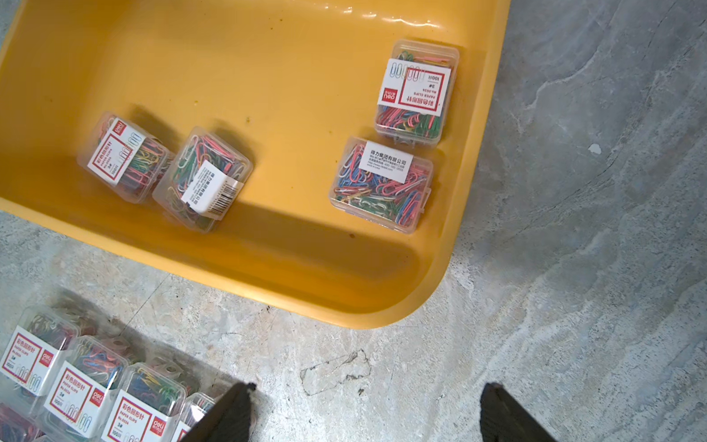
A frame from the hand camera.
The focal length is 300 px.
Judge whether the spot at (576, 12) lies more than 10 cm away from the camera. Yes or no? Yes.
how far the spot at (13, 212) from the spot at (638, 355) ~43.7 cm.
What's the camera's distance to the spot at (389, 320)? ~15.9 cm.
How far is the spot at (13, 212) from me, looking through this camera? ~20.9 cm.
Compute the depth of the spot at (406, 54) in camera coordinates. ~23.2 cm.
